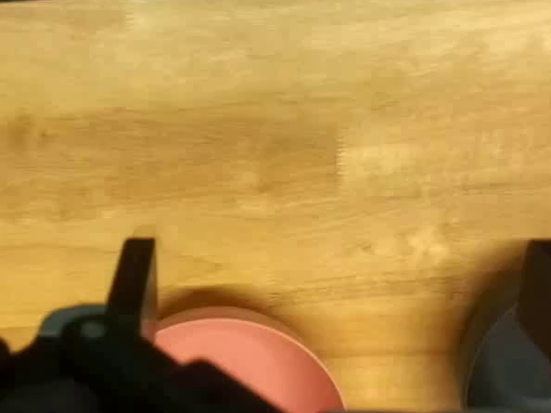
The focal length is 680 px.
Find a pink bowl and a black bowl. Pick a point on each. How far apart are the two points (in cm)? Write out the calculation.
Pink bowl: pixel (254, 359), depth ~ 49.5 cm
Black bowl: pixel (507, 378), depth ~ 49.3 cm
Difference across the image ~ 18.4 cm
Depth difference = 49.5 - 49.3 = 0.2 cm
Distance = sqrt(difference across the image**2 + depth difference**2) = sqrt(18.4**2 + 0.2**2) = 18.4 cm
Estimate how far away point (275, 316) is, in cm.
48.9
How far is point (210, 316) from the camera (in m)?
0.449
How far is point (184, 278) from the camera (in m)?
0.483
